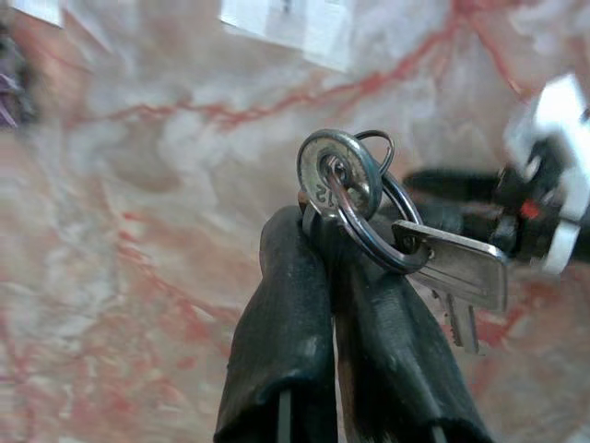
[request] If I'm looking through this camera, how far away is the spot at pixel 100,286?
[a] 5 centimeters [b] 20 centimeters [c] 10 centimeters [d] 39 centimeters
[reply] [d]
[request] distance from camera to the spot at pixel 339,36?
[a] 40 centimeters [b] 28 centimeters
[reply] [b]
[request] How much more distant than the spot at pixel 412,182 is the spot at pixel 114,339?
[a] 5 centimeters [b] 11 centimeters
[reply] [b]
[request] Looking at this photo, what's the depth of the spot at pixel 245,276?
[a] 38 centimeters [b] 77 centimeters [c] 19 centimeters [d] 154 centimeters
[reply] [a]
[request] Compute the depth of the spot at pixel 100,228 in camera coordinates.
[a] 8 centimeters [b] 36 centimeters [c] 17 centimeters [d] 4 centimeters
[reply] [b]
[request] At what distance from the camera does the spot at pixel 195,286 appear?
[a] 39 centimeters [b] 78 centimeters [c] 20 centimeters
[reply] [a]
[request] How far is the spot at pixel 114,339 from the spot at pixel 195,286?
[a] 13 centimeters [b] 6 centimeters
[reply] [a]
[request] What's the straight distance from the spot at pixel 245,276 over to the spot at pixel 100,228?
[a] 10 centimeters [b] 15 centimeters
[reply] [b]
